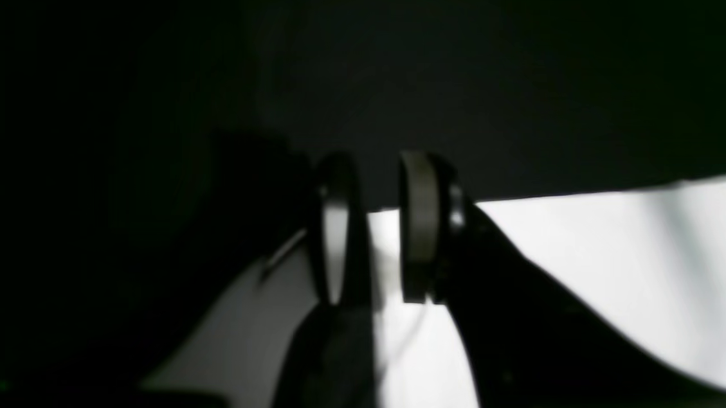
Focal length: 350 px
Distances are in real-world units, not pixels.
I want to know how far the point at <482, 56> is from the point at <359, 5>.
0.09 m.
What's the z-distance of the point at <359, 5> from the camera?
0.23 m.
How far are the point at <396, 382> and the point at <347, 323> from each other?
0.04 m.
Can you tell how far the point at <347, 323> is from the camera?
0.20 m.
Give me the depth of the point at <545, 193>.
0.20 m.
